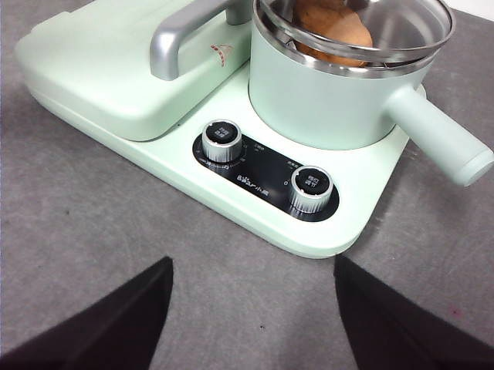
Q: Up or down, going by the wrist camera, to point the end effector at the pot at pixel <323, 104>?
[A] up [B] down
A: [A] up
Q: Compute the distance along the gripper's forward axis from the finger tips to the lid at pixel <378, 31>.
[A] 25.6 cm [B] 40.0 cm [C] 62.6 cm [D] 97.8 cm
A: [A] 25.6 cm
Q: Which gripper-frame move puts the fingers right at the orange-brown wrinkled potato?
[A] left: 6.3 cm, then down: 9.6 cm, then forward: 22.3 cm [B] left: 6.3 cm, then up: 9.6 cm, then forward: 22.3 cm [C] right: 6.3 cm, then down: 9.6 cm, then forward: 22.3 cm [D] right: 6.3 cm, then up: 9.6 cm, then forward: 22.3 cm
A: [D] right: 6.3 cm, then up: 9.6 cm, then forward: 22.3 cm
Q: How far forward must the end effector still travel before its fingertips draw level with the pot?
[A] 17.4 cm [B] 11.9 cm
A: [A] 17.4 cm
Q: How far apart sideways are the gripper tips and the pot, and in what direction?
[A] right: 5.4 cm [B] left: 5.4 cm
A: [A] right: 5.4 cm
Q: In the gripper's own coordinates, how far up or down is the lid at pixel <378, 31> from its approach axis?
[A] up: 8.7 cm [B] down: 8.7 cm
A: [A] up: 8.7 cm
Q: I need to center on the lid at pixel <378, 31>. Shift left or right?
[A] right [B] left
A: [A] right
